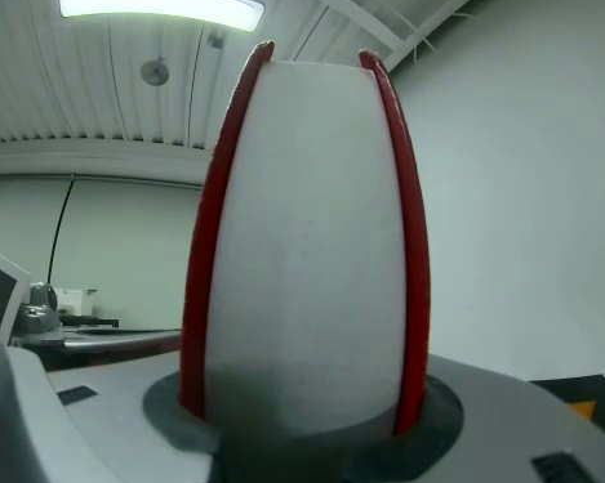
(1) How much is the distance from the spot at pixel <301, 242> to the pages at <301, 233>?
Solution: 0.3 cm
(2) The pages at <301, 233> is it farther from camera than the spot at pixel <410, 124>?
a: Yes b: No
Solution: b: No
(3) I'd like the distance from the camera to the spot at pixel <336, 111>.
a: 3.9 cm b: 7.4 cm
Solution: b: 7.4 cm
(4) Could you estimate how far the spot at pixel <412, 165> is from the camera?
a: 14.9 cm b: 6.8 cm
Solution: b: 6.8 cm
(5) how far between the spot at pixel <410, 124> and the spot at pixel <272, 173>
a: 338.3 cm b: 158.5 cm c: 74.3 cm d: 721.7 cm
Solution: b: 158.5 cm
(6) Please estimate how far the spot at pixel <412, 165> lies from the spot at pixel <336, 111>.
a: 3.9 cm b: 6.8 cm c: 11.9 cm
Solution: a: 3.9 cm
